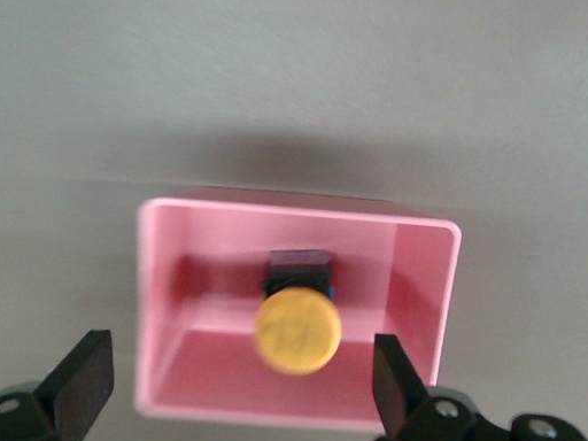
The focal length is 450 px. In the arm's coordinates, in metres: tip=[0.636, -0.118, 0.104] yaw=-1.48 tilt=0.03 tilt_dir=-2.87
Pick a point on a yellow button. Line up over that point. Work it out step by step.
Yellow button: pixel (298, 322)
Going straight down, the gripper lands at: (255, 255)
Offset right in the picture: about 0.020 m
Offset up in the picture: about -0.007 m
Picture right, in the arm's axes = (cos(yaw), sin(yaw)) = (cos(-1.48), sin(-1.48)) = (0.091, -0.996)
Picture up, in the arm's axes = (-sin(yaw), cos(yaw)) = (0.996, 0.091)
Move = offset right * picture right + offset up * picture up = 0.020 * (0.091, -0.996) + (-0.007) * (0.996, 0.091) = (-0.005, -0.021) m
New position = tip + move = (0.636, -0.118) + (-0.005, -0.021) = (0.631, -0.139) m
Length of the move = sqrt((-0.005)^2 + (-0.021)^2) = 0.022 m
Lined up to begin with (within 0.02 m)? 0.022 >= 0.02, so no
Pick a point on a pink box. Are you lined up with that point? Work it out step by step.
Pink box: pixel (206, 239)
Going straight down, the gripper lands at: (255, 255)
Offset right in the picture: about -0.030 m
Offset up in the picture: about 0.011 m
Picture right, in the arm's axes = (cos(yaw), sin(yaw)) = (cos(-1.48), sin(-1.48)) = (0.091, -0.996)
Picture up, in the arm's axes = (-sin(yaw), cos(yaw)) = (0.996, 0.091)
Move = offset right * picture right + offset up * picture up = -0.030 * (0.091, -0.996) + 0.011 * (0.996, 0.091) = (0.008, 0.031) m
New position = tip + move = (0.636, -0.118) + (0.008, 0.031) = (0.644, -0.087) m
Length of the move = sqrt(0.008^2 + 0.031^2) = 0.032 m
Lined up (within 0.02 m)? 0.032 >= 0.02, so no
